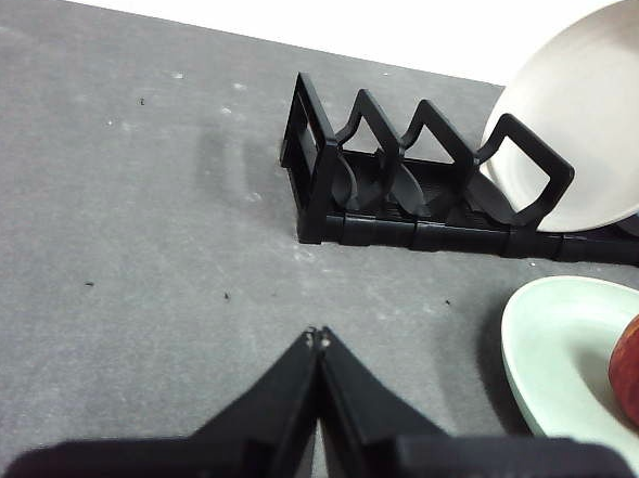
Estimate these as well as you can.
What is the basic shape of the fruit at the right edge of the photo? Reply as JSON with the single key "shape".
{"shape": "round"}
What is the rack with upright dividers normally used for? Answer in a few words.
Holding dishes upright
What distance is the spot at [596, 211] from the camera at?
14.9in or so.
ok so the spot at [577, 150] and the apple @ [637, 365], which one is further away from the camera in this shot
The spot at [577, 150] sits farther back.
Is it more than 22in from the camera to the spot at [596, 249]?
no
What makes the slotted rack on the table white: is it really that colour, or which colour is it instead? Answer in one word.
Black
